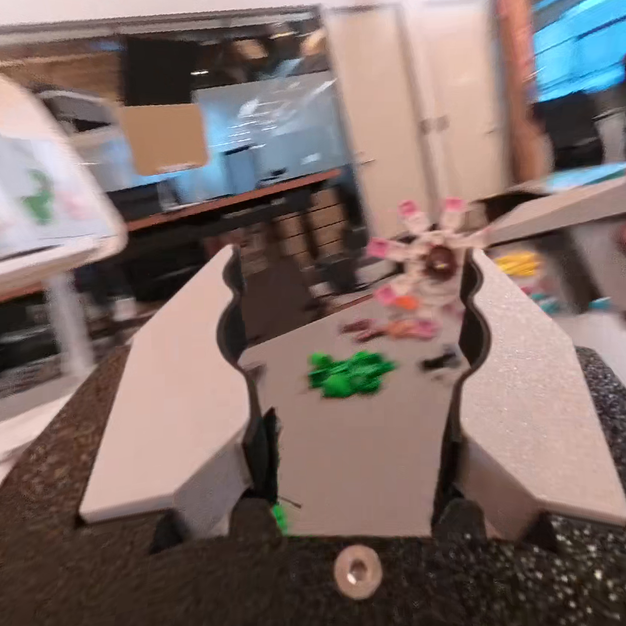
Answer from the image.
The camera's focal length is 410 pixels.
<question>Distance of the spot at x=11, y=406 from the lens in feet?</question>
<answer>1.8 ft.</answer>
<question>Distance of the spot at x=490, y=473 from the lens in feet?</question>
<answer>0.2 ft.</answer>
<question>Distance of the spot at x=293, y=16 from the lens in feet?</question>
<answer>12.4 ft.</answer>
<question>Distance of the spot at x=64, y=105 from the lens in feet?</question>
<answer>4.6 ft.</answer>
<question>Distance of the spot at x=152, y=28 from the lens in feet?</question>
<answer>11.3 ft.</answer>
